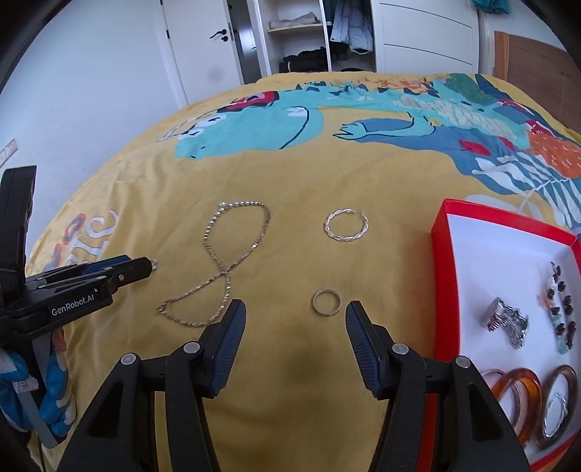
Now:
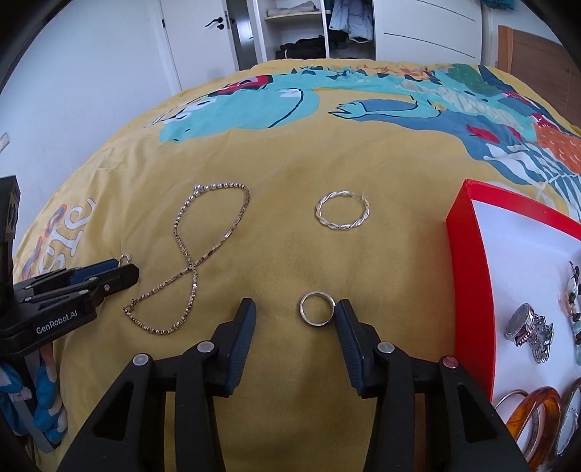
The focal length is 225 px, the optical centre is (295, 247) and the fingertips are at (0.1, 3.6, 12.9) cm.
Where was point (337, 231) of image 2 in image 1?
[342, 242]
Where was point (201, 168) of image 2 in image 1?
[223, 186]
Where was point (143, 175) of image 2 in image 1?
[166, 190]
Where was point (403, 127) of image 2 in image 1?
[399, 147]
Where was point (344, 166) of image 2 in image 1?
[347, 187]
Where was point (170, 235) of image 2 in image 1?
[200, 245]
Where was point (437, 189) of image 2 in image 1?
[425, 205]
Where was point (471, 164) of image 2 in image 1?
[459, 180]
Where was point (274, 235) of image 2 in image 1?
[292, 246]
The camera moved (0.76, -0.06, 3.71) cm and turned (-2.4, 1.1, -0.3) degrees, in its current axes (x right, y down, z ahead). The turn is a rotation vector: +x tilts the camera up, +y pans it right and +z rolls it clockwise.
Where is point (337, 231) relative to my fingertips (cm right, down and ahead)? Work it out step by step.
Match in image 1: (342, 242)
Lens distortion: small
Without the rotation = (342, 242) rotated by (2.4, -1.1, 0.3) degrees = (338, 233)
Parallax in y = 233 - 231 = 2 px, too small to triangulate
Depth by eye ≈ 14.2 cm
Right of the camera = (x - centre x) × depth / focal length = (337 - 295) × 14.2 / 225 = 2.7 cm
Down from the camera = (y - centre y) × depth / focal length = (231 - 247) × 14.2 / 225 = -1.0 cm
From the fingertips = (right, down, depth) - fingertips = (2.7, -1.0, 14.2) - (0.1, 3.6, 12.9) = (2.6, -4.6, 1.3) cm
Would closing now pinch that exact spot? no
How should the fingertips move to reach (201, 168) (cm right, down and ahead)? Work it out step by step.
Match in image 1: (223, 186)
Lens distortion: too large to triangulate
Depth by eye ≈ 21.1 cm
Right of the camera ≈ -9.9 cm
Down from the camera ≈ -8.4 cm
From the fingertips = (right, down, depth) - fingertips = (-9.9, -8.4, 21.1) - (0.1, 3.6, 12.9) = (-10.0, -12.0, 8.2) cm
Would closing now pinch that exact spot? no
